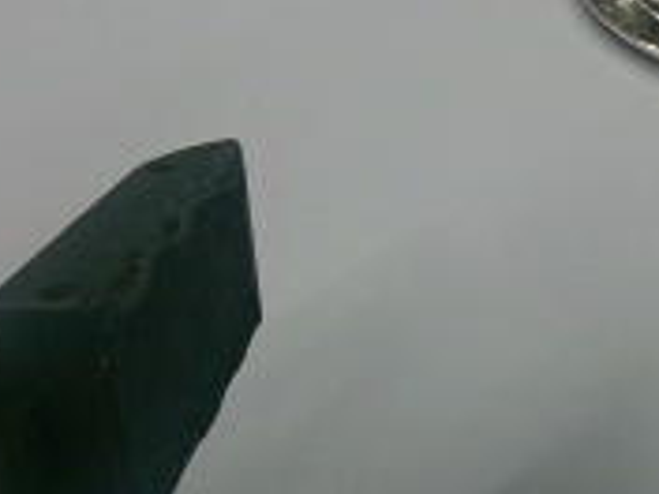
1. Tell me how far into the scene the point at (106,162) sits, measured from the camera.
19.8 centimeters.
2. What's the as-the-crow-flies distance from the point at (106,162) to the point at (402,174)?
6.9 centimeters.
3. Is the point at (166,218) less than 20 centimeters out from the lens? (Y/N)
Y.
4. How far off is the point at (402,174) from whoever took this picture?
17.6 centimeters.
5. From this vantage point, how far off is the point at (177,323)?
8.8 centimeters.
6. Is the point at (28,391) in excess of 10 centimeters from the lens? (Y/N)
N.
